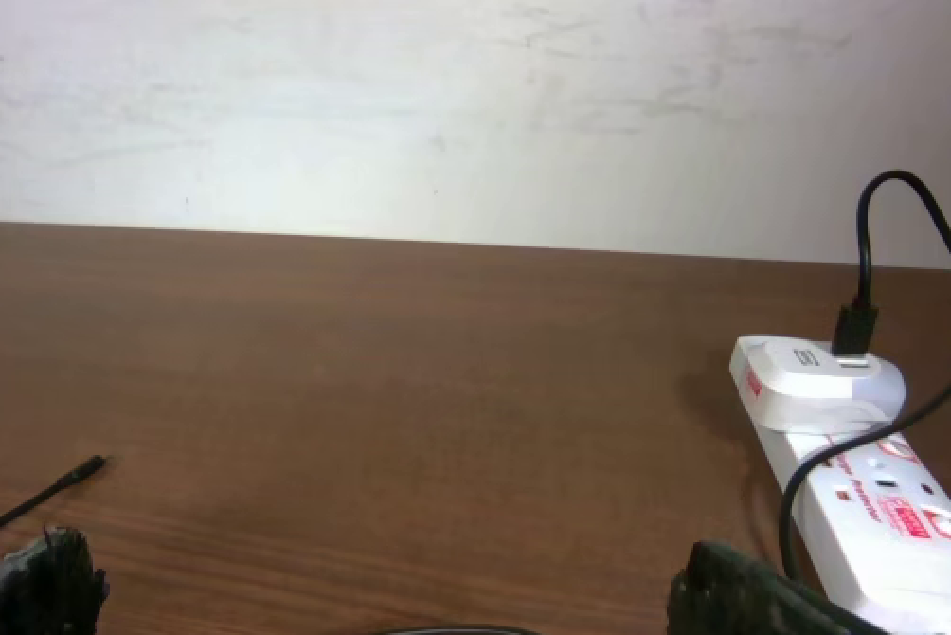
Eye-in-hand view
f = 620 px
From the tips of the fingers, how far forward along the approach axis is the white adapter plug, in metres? 0.212
